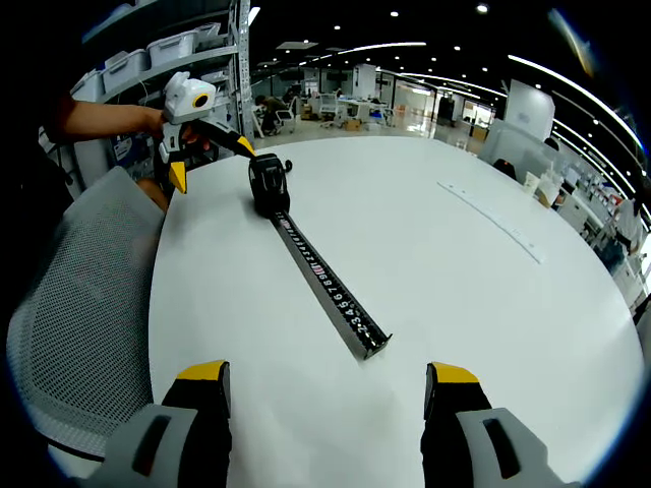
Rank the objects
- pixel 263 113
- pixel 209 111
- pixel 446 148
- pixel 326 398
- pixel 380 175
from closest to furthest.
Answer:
pixel 326 398, pixel 209 111, pixel 380 175, pixel 446 148, pixel 263 113

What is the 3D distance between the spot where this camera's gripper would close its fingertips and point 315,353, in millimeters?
47

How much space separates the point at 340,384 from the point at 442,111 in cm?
635.1

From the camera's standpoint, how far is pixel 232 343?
0.548 feet

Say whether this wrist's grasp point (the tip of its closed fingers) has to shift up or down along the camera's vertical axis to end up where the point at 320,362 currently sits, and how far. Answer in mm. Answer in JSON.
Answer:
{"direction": "down", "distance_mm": 22}

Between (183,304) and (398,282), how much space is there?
0.235 metres

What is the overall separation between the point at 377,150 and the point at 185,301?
2.012ft

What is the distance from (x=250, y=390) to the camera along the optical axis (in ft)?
0.455

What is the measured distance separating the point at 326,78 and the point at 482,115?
160.88 inches

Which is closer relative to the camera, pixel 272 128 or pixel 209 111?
pixel 209 111

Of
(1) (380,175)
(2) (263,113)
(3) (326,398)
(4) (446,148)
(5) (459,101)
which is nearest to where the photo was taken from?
(3) (326,398)

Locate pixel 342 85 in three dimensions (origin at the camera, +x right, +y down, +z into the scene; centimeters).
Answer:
(35.8, -451.8, 425.6)

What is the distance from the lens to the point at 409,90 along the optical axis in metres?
3.956

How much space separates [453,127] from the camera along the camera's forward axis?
4.115m

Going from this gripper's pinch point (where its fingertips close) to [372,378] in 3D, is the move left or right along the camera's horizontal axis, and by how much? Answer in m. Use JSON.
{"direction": "right", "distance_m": 0.031}

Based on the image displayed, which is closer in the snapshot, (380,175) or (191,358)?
(191,358)

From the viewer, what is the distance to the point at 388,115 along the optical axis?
3.930 meters

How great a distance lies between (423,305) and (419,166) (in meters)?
0.452

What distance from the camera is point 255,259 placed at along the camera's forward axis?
0.242 m

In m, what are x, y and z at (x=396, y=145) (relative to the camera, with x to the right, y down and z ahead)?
(0.238, -0.400, 0.657)

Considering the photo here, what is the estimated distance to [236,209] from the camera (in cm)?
32.3

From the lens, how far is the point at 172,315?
179 millimetres

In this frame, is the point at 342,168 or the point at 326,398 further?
the point at 342,168

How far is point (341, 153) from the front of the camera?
1.767ft

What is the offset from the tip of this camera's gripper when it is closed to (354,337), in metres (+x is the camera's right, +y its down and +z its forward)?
(0.018, 0.005, 0.049)

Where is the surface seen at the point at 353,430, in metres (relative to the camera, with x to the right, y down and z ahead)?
(0.018, 0.126, 0.121)

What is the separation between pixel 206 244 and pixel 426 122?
5.818 m
